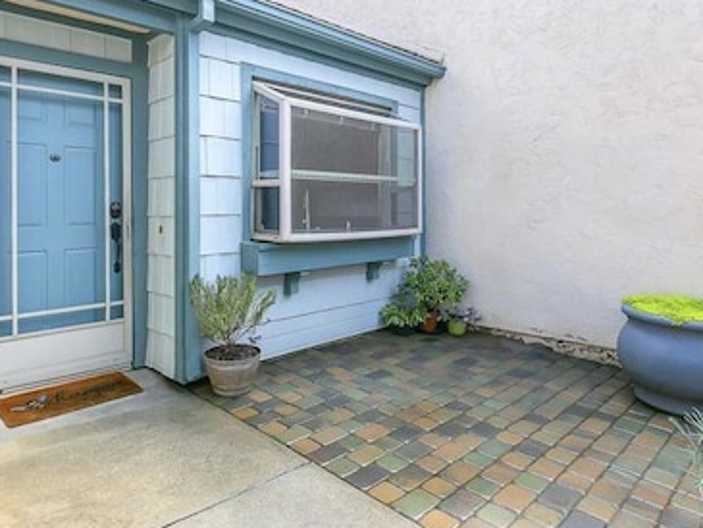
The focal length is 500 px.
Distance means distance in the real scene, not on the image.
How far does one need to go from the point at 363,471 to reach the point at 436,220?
10.8 feet

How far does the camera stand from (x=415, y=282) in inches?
203

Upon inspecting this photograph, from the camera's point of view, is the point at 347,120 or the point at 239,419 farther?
the point at 347,120

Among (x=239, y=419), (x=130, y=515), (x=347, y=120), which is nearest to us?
(x=130, y=515)

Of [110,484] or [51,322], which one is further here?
[51,322]

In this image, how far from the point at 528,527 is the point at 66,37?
3.92 m

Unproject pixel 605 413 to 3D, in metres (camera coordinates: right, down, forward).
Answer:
(1.66, 0.95, 3.34)

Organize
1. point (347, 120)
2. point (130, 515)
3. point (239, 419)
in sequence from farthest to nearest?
point (347, 120) → point (239, 419) → point (130, 515)

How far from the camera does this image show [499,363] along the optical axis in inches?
167

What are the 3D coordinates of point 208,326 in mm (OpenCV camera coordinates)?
(-958, 407, 3460)

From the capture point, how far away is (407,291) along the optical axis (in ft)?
17.3

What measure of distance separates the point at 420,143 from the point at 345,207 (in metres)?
1.23

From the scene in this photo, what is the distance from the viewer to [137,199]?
3775 millimetres

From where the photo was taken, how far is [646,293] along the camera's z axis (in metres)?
4.16

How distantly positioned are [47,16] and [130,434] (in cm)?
270

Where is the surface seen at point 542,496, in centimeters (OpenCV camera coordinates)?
(88, 106, 241)

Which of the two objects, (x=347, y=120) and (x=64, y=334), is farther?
(x=347, y=120)

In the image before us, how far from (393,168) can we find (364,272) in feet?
3.43

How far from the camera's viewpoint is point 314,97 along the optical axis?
4.32m

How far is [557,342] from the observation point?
4.62m

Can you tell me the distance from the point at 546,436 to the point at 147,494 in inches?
84.3

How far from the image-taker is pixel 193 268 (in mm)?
3551

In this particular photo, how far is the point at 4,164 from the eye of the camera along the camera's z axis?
3.22 metres
